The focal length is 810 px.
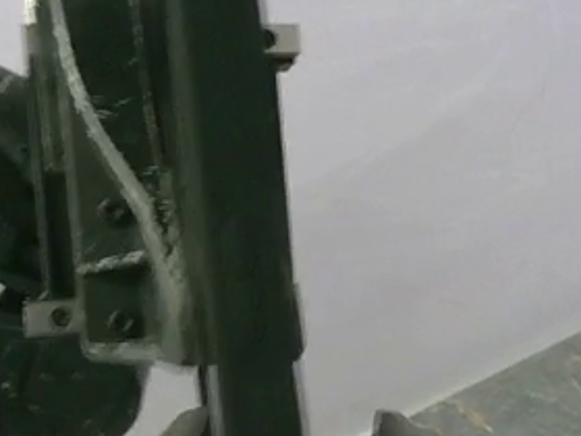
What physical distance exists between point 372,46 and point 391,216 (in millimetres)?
146

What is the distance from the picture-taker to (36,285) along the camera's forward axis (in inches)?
12.38

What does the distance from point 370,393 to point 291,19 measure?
1.150 ft

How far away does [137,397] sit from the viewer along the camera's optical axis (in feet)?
1.077

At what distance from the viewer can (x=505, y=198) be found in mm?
732

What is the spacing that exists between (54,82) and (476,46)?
53.0cm

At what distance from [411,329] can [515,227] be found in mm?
133

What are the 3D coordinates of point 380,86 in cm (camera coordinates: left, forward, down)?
(-7.5, 68.7, -10.7)

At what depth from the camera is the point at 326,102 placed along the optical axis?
2.240 feet

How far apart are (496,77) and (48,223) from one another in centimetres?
53.5

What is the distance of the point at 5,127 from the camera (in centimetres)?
29.5

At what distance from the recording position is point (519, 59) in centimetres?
69.7

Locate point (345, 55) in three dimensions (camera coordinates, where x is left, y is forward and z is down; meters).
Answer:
(-0.045, 0.675, -0.130)

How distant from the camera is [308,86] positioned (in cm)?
67.7

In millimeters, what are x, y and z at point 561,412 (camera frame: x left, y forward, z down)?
(-213, 620, 152)

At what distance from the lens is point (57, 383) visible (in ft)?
1.040

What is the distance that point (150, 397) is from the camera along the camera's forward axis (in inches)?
29.09
